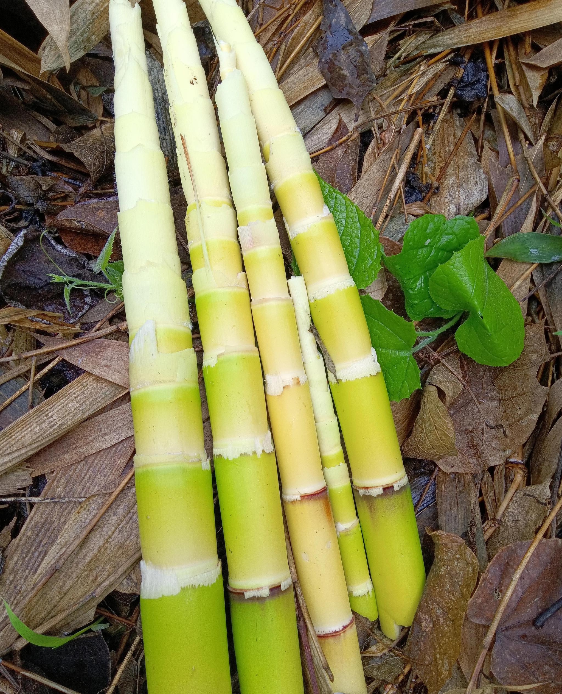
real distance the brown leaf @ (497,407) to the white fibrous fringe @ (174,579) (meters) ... 0.141
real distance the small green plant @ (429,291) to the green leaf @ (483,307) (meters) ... 0.022
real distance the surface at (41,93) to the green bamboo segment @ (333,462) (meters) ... 0.192
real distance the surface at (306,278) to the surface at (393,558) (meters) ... 0.107
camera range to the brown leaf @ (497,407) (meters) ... 0.230
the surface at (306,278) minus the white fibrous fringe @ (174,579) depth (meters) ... 0.034
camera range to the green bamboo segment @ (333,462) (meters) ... 0.208
